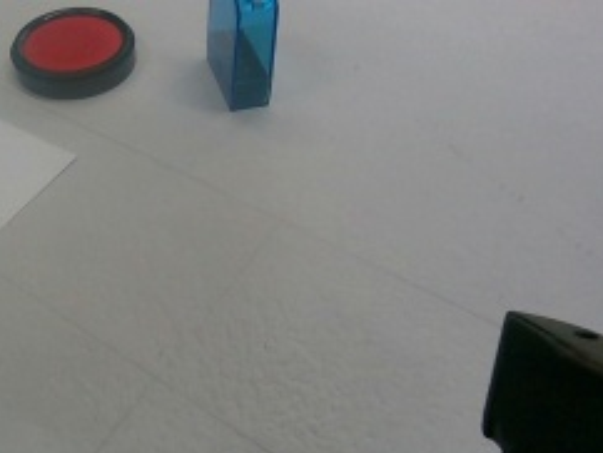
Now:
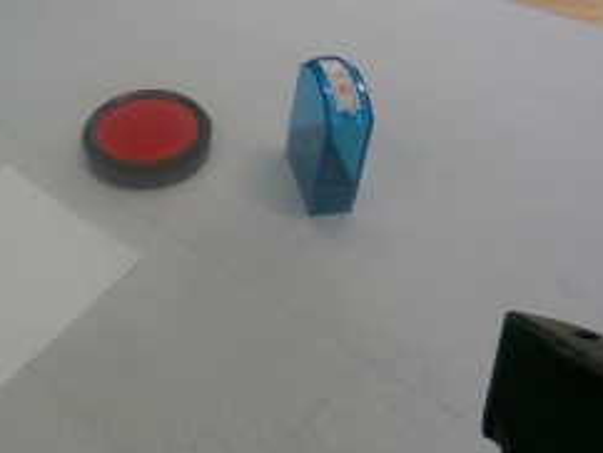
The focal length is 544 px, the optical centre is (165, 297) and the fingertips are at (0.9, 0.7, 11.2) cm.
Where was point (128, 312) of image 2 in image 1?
[65, 204]
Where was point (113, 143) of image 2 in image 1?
[41, 56]
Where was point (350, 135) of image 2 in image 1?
[258, 23]
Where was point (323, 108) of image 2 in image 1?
[234, 7]
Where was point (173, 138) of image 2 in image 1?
[98, 49]
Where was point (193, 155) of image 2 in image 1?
[119, 63]
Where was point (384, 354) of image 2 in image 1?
[303, 219]
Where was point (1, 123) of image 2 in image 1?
out of view
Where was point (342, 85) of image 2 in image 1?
out of view
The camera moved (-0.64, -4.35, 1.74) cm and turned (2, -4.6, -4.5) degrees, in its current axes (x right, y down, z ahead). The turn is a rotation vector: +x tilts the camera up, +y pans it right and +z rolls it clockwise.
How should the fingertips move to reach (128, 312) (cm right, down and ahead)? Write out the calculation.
Match in image 1: (65, 204)
Lens distortion: small
Without the rotation = (65, 204) rotated by (-2, 4.6, 4.5) degrees = (117, 219)
Disparity in y = 219 - 312 = -93 px
Pixels from centre = 219 - 297 = -78 px
Depth = (focal length × move down - pixels from centre × move ahead) / disparity = (544 × (-4.35) - (-78) × 1.74) / (-93) = (-2366.4 - (-135.72)) / (-93) = -2230.68 / (-93) = 24.0 cm
Right of the camera = (x - centre x) × depth / focal length = (128 - 165) × 24.0 / 544 = -1.6 cm
Down from the camera = (y - centre y) × depth / focal length = (312 - 297) × 24.0 / 544 = 0.7 cm
Offset = (right, down, depth) - fingertips = (-1.6, 0.7, 24.0) - (0.9, 0.7, 11.2) = (-2.5, 0.0, 12.8) cm
Between the fingers? no
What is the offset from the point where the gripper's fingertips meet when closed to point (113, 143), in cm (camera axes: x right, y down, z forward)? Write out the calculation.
Match in image 1: (41, 56)
Lens distortion: small
Without the rotation = (41, 56) rotated by (-2, 4.6, 4.5) degrees = (106, 74)
Disparity in y = 74 - 143 = -69 px
Pixels from centre = 74 - 297 = -223 px
Depth = (focal length × move down - pixels from centre × move ahead) / disparity = (544 × (-4.35) - (-223) × 1.74) / (-69) = (-2366.4 - (-388.02)) / (-69) = -1978.38 / (-69) = 28.7 cm
Right of the camera = (x - centre x) × depth / focal length = (113 - 165) × 28.7 / 544 = -2.7 cm
Down from the camera = (y - centre y) × depth / focal length = (143 - 297) × 28.7 / 544 = -8.1 cm
Offset = (right, down, depth) - fingertips = (-2.7, -8.1, 28.7) - (0.9, 0.7, 11.2) = (-3.6, -8.8, 17.5) cm
Between the fingers? no
